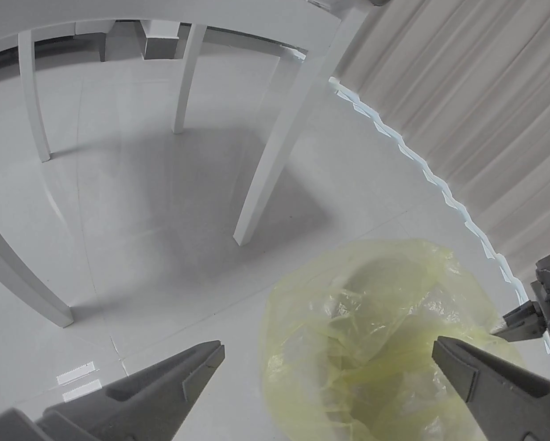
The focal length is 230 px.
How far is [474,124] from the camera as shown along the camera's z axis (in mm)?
872

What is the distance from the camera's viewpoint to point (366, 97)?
53.27 inches

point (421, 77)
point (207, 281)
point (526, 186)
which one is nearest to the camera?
point (207, 281)

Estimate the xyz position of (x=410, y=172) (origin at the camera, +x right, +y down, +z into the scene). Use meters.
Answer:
(0.689, -0.256, 1.038)

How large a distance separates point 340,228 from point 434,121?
103.1 centimetres

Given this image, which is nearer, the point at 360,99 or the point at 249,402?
the point at 249,402

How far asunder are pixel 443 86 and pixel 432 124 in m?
0.24

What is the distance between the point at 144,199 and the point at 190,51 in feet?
1.06

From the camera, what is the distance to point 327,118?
1035mm

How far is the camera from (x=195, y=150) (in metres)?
0.58

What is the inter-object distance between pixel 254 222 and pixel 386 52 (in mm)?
1510

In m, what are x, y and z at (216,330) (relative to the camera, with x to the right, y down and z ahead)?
(-0.098, 0.171, 0.344)

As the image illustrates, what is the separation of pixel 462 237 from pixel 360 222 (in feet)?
2.27

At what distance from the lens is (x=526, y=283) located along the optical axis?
2.537 feet

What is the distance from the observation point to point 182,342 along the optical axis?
1.038ft

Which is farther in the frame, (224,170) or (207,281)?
(224,170)

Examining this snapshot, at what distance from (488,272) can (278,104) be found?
125.4 cm

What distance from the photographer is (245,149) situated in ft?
2.13

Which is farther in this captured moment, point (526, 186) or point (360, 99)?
point (360, 99)

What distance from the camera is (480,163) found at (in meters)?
0.90

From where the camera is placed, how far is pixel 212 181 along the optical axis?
534 mm

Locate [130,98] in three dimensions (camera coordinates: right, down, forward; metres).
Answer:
(-0.459, -0.371, 0.623)

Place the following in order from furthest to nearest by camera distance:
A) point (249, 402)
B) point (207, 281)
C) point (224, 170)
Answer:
1. point (224, 170)
2. point (207, 281)
3. point (249, 402)
